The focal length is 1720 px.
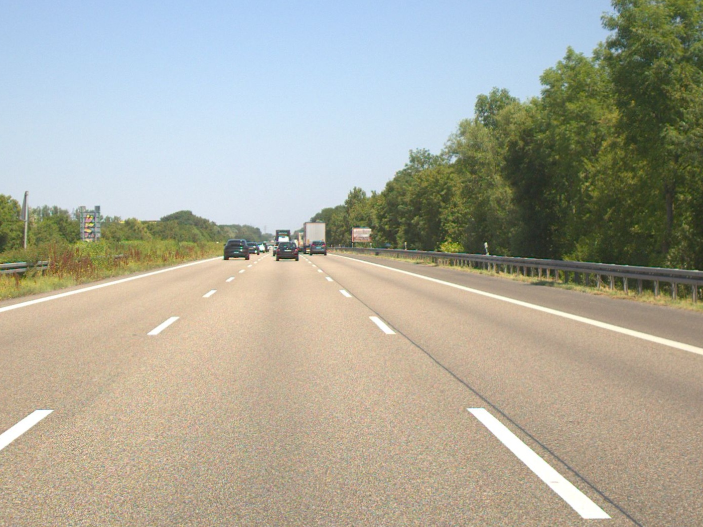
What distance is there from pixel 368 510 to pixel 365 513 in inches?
3.5

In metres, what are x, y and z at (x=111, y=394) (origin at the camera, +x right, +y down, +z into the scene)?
(-2.30, 1.25, 16.43)

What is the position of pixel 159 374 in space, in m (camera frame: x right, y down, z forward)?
(-2.11, 1.21, 18.80)

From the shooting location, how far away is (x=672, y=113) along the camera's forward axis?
175 feet

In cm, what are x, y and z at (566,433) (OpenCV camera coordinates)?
(165, 130, 1329)

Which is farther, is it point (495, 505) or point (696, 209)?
point (696, 209)

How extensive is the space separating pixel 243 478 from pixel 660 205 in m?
52.6

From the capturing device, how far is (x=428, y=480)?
10.7 meters

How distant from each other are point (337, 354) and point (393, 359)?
0.91 m

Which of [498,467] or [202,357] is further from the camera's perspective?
[202,357]

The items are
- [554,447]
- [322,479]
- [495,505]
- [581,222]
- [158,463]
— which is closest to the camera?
[495,505]

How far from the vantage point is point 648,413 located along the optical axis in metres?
14.9

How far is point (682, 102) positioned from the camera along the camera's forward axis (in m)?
51.7

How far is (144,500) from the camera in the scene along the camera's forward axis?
9820 millimetres

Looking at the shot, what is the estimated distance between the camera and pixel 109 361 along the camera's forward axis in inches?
805

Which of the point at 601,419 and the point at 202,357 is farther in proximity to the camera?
the point at 202,357

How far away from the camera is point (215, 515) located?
936cm

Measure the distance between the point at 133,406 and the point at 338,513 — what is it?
6.14m

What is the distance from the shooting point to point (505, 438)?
42.4 feet

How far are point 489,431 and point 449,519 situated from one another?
13.6 feet

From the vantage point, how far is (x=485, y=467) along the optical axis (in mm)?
11303

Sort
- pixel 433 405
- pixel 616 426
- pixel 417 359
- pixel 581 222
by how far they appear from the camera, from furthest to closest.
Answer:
1. pixel 581 222
2. pixel 417 359
3. pixel 433 405
4. pixel 616 426

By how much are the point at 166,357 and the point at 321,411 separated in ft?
22.9
